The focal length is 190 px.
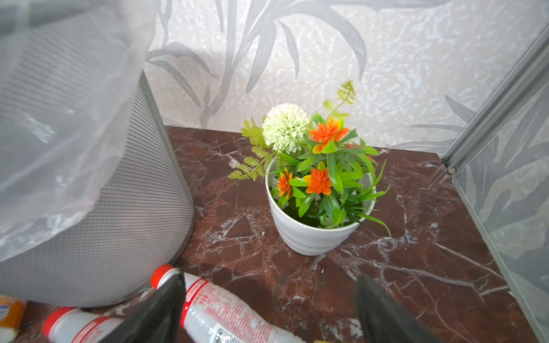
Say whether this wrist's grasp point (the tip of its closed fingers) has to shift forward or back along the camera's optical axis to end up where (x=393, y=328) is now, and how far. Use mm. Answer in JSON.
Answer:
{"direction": "back", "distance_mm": 30}

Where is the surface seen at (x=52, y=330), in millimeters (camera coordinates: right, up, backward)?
(-246, -169, -221)

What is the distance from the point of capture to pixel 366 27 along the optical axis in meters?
0.324

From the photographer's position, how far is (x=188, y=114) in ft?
1.705

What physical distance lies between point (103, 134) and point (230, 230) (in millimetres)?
238

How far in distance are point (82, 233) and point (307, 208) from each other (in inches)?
8.41

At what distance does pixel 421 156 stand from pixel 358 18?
29.1 centimetres

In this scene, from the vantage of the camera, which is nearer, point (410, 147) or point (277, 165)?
point (277, 165)

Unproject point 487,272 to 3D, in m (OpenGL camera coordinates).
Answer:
(0.310, -0.130, -0.270)

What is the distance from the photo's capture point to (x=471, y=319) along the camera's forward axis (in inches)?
9.36

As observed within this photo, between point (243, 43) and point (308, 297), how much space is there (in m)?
0.423

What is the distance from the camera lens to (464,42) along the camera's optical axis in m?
0.310

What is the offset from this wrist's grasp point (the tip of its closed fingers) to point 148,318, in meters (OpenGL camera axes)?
(-0.040, 0.003, 0.028)

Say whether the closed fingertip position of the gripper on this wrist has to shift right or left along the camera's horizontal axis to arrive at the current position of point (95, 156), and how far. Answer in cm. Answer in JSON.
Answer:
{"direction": "left", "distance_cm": 9.7}

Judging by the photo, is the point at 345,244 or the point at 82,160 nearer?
the point at 82,160

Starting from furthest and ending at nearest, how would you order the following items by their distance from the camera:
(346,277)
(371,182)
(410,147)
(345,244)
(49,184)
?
(410,147), (345,244), (346,277), (371,182), (49,184)

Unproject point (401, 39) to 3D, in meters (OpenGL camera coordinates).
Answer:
(0.225, 0.211, -0.324)

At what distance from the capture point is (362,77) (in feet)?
1.230

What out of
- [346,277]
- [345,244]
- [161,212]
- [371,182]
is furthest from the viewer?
[345,244]

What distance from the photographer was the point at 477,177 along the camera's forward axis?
1.270 feet

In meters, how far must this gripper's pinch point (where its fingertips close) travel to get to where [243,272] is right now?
0.206

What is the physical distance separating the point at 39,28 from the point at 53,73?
1.9 centimetres

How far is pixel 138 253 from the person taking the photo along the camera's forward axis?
0.234 metres

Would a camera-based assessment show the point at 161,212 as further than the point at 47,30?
Yes

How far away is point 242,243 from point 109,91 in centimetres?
24.8

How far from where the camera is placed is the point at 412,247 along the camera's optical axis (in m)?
0.295

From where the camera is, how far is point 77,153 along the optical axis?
105 mm
